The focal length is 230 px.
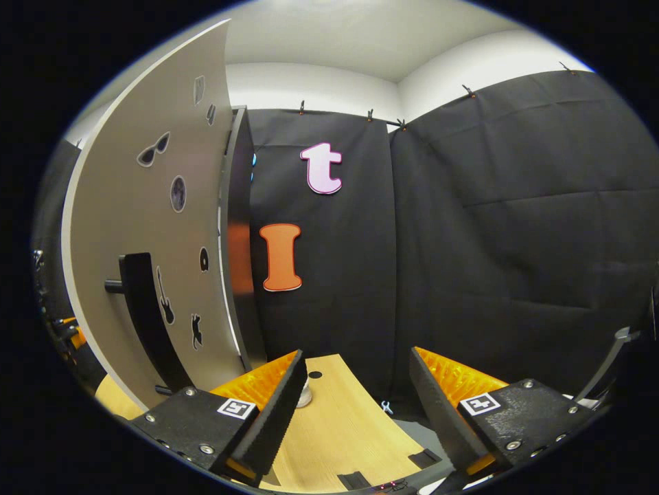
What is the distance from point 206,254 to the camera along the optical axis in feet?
1.116

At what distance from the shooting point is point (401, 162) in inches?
43.08

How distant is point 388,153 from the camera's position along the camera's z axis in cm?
111.1

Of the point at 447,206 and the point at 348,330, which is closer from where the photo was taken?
the point at 447,206

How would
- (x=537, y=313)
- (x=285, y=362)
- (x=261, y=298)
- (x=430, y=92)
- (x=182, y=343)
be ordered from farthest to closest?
(x=430, y=92), (x=261, y=298), (x=537, y=313), (x=182, y=343), (x=285, y=362)

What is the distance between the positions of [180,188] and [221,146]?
0.760 feet

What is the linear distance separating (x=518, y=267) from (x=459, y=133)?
2.231 feet

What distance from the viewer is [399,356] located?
1.067 meters

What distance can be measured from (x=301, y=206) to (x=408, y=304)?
762 mm

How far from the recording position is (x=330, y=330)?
3.421ft

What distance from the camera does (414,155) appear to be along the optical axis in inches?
39.98

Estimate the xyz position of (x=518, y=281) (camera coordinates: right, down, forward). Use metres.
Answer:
(0.604, 0.123, 0.508)

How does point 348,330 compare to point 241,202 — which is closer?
point 241,202

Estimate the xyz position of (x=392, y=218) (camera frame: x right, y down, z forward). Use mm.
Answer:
(327, -176, 1113)

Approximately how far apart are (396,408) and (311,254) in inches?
50.60

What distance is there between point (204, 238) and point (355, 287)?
2.786ft

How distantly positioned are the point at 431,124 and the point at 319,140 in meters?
0.591

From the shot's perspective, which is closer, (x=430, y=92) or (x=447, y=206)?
(x=447, y=206)

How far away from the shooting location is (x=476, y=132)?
0.628 metres

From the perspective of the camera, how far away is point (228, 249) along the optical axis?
431mm

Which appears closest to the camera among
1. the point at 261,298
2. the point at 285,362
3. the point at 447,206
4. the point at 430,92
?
the point at 285,362

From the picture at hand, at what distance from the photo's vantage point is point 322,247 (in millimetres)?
1036

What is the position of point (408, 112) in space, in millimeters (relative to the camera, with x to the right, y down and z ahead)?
(708, -1481, 1638)
